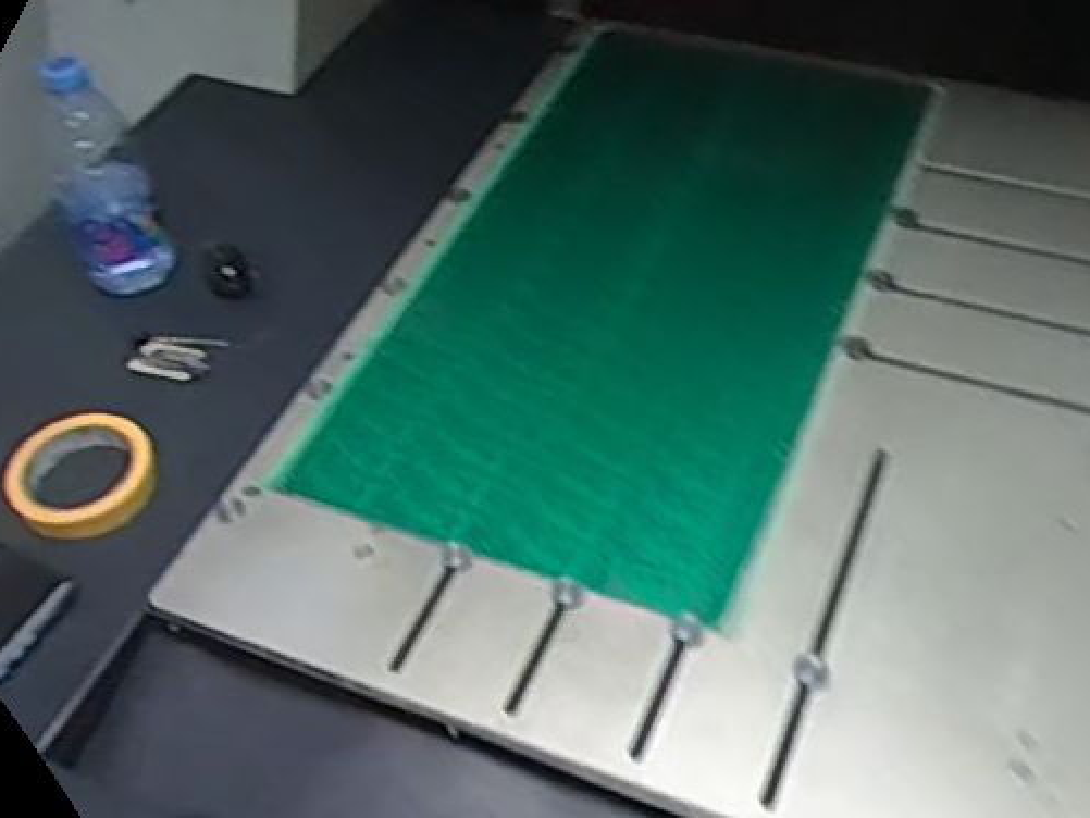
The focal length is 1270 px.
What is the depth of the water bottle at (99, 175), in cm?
100.9
